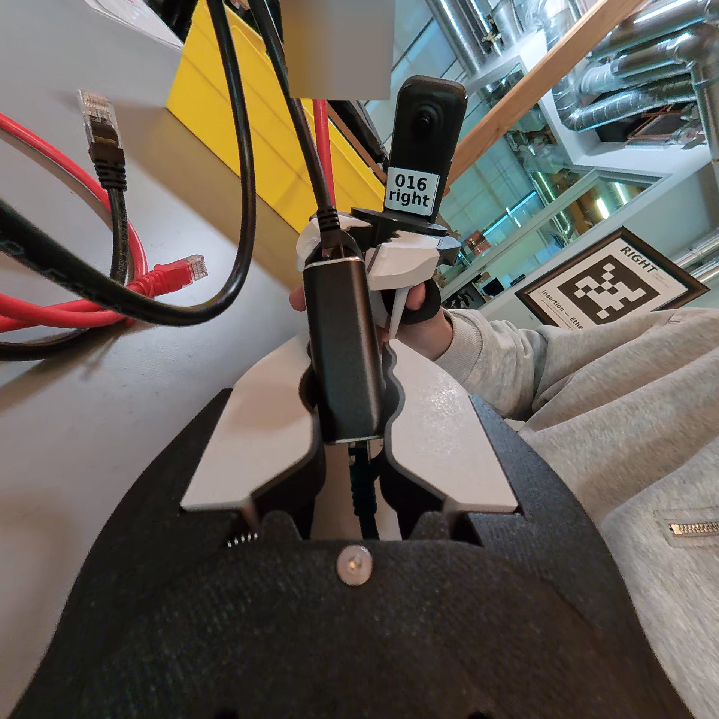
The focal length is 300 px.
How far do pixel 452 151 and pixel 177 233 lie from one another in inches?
7.82

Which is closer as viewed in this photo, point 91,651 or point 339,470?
point 91,651

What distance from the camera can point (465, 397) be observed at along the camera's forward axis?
0.299 feet

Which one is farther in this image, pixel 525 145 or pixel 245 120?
pixel 525 145

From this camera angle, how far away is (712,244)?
2.333 metres

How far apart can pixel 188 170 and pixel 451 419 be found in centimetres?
32.0

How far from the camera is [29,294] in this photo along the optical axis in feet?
0.395

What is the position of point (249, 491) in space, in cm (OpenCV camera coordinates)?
(-2.4, 2.8, 6.5)

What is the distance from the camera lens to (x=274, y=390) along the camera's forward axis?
94 millimetres

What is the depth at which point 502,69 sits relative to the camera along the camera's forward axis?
3558 mm

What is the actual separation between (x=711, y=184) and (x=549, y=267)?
3.734ft

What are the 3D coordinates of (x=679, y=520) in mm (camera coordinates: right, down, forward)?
(222, 112, 209)

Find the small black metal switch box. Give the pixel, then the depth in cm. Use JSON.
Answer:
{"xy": [342, 350], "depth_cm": 9.4}

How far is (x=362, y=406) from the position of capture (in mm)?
93

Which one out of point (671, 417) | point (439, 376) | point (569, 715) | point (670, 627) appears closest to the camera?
point (569, 715)

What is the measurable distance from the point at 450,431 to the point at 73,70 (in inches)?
14.60

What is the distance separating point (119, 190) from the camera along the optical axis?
5.74 inches

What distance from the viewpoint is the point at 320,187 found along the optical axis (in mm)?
109
